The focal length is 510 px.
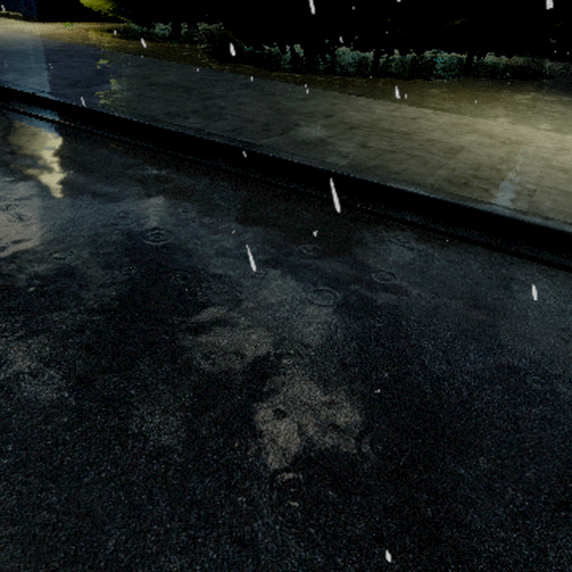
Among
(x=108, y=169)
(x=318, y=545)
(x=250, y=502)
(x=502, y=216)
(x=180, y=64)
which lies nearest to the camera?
(x=318, y=545)

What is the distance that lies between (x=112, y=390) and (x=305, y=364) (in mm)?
1372

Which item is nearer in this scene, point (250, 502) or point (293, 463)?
point (250, 502)

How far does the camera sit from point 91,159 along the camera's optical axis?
7426 mm

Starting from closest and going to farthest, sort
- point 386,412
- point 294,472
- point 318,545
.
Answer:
point 318,545
point 294,472
point 386,412

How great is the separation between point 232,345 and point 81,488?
148 cm

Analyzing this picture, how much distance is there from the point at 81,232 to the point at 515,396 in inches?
174

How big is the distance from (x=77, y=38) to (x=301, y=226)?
16383 millimetres

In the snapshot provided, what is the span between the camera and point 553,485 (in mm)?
3037

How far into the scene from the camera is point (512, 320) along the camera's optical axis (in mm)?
4523

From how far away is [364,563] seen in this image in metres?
2.57

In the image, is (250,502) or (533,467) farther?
(533,467)

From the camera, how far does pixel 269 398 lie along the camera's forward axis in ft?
11.5

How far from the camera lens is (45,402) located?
3.35m

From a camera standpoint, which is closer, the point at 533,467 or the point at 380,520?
the point at 380,520

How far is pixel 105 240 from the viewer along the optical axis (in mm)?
5304

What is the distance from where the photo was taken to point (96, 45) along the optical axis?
16902 mm

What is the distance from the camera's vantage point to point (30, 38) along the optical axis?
52.6ft

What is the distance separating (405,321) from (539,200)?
11.0 ft

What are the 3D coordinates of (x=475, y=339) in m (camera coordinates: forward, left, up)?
(4.24, -1.59, -0.44)

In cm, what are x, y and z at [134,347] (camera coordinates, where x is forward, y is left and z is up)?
(388, 114, -45)

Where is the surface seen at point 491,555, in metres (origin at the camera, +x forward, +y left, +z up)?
(2.65, -1.06, -1.38)

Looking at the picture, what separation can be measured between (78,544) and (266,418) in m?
1.25
